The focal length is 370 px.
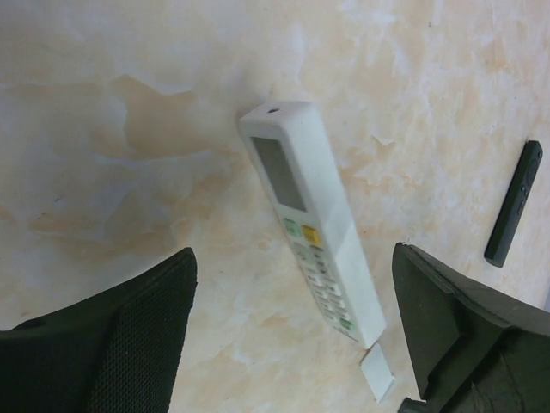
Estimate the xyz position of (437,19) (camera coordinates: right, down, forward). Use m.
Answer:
(0.114, -0.131, 0.250)

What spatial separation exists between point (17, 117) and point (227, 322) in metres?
0.12

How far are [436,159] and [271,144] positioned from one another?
186 millimetres

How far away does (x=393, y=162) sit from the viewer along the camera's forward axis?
0.25 meters

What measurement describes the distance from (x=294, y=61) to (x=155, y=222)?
0.10 m

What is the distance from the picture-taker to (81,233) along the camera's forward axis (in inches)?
5.41

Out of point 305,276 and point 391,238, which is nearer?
point 305,276

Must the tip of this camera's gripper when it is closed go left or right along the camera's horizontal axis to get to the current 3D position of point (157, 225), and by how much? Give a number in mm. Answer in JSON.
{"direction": "left", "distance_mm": 58}

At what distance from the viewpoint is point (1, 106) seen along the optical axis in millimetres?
116

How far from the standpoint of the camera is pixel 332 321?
0.22 meters

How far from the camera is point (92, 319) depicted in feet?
0.26

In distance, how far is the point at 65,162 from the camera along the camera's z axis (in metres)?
0.13

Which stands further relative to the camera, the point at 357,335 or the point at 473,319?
the point at 357,335

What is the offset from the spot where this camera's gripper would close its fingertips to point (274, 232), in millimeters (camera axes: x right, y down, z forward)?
(-10, -6, 47)

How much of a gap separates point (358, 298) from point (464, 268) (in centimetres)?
23.1

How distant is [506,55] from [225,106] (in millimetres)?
310

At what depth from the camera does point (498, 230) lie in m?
0.40

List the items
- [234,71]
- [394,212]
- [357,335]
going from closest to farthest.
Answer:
[234,71], [357,335], [394,212]

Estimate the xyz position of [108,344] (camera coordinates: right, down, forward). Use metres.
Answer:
(-0.034, 0.029, 0.079)

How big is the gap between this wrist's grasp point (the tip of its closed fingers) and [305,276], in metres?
0.07

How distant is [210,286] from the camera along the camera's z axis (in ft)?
0.58

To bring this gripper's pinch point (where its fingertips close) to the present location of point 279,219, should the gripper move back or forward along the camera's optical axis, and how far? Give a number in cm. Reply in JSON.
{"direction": "forward", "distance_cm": 4.6}

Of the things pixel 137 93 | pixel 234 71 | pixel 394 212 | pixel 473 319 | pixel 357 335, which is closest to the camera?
pixel 473 319

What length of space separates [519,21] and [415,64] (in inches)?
7.32

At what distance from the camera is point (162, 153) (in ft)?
0.49

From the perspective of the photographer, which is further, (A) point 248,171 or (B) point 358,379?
(B) point 358,379

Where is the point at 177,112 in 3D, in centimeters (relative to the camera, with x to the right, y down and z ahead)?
(-3.8, -3.7, 15.0)
